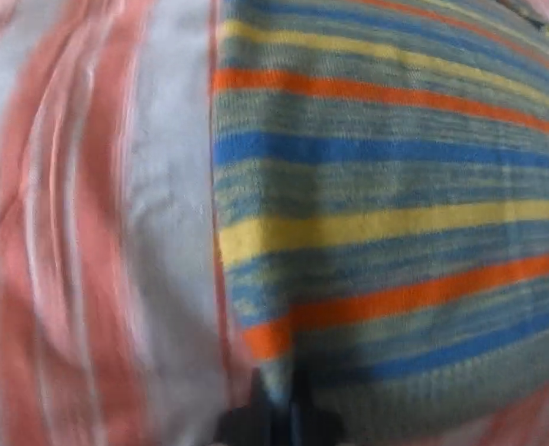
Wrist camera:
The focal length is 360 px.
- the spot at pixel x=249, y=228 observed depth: 11.0 centimeters
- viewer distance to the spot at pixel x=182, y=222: 10.7 centimeters
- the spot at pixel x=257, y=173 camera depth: 11.7 centimeters
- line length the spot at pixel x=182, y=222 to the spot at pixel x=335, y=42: 11.9 centimeters
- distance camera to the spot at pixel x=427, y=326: 11.5 centimeters
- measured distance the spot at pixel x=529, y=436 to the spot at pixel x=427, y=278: 9.0 centimeters
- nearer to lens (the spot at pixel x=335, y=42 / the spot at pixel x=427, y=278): The spot at pixel x=427, y=278
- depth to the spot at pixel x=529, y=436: 10.7 centimeters
